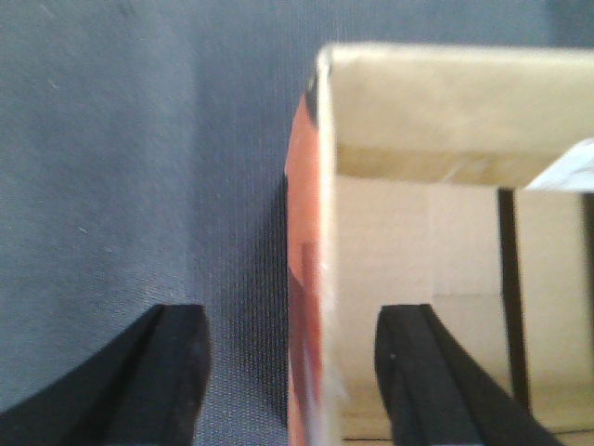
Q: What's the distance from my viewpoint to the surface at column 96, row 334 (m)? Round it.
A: 0.25
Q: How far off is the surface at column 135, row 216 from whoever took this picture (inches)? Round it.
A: 10
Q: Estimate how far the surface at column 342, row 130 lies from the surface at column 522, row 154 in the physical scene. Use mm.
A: 84
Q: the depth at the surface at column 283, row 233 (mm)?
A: 254
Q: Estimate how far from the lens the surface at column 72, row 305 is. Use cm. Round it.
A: 25
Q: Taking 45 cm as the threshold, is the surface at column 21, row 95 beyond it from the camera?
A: nope
